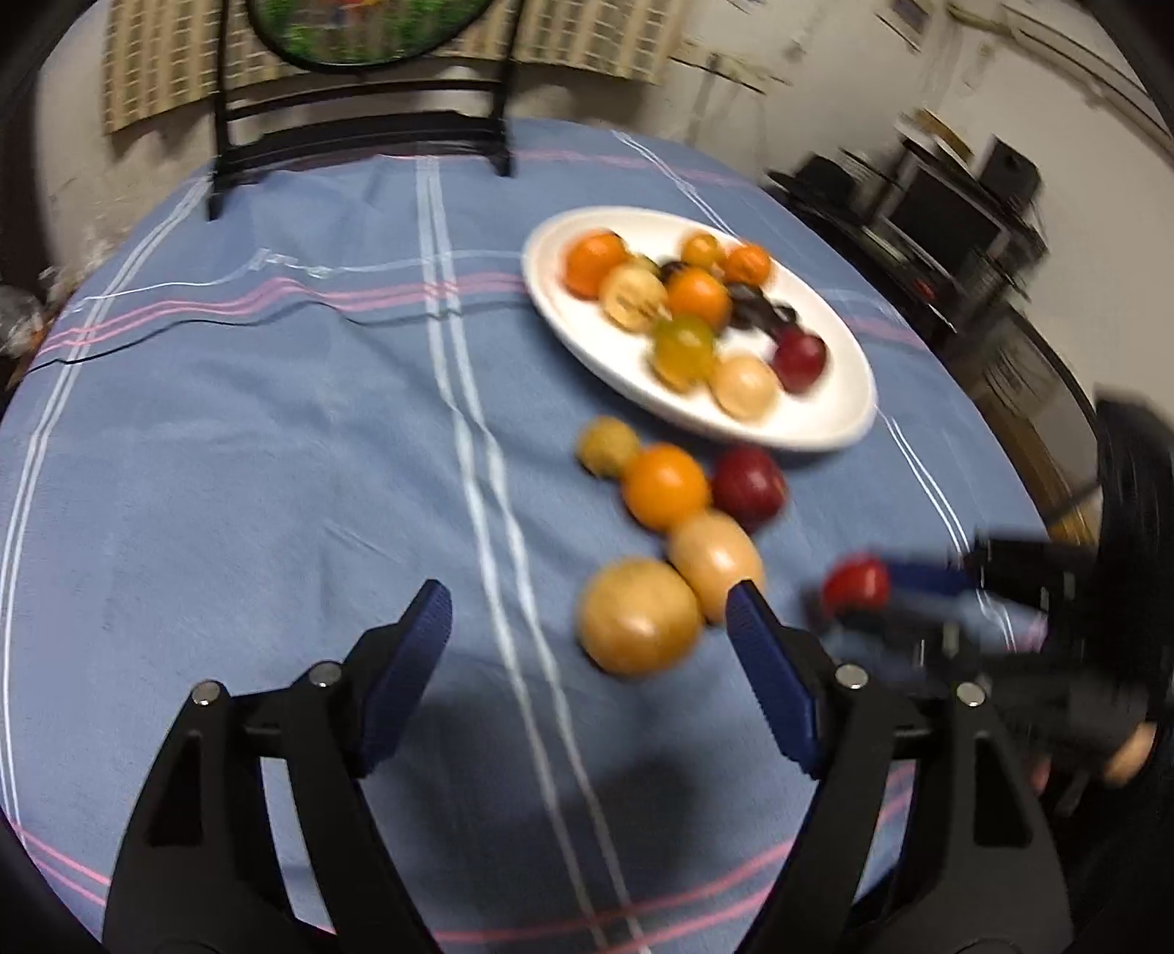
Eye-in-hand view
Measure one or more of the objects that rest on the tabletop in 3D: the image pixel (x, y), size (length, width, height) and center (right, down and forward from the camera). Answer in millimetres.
- yellow-brown round fruit: [637, 616], [41, 38, 27], [16, 53, 156] mm
- yellow-brown round fruit: [606, 446], [25, 22, 17], [9, -12, 204] mm

